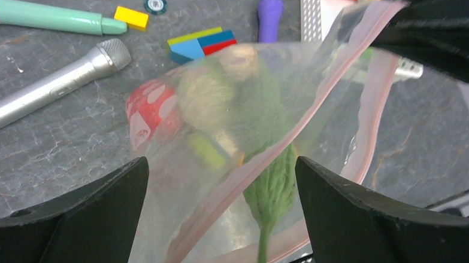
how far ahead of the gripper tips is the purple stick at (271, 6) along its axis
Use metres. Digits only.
0.385
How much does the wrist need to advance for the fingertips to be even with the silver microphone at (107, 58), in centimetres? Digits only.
22.9
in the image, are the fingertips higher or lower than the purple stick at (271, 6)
lower
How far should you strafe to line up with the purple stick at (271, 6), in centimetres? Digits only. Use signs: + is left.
-8.7
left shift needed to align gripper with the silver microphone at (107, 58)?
yes
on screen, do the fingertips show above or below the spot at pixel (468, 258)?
above
